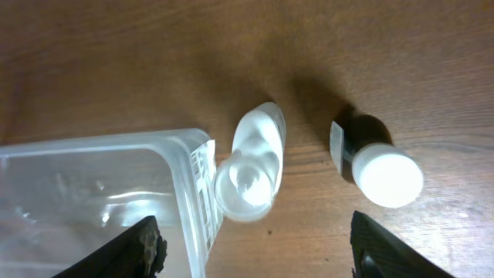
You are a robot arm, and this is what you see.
[request] After turning this image 90 degrees to the right, is the white cap at (388, 176) in the bottom or top half?
1) top
2) bottom
[reply] 2
[request] From the viewpoint of someone looking out from the camera, is the container at (85, 184) on their left or right?
1) left
2) right
[reply] 1
[request] In the camera's view, shifting the gripper which way, right or left, would widen the sideways gap to the white cap at (388, 176)?
1) left
2) right
[reply] 1
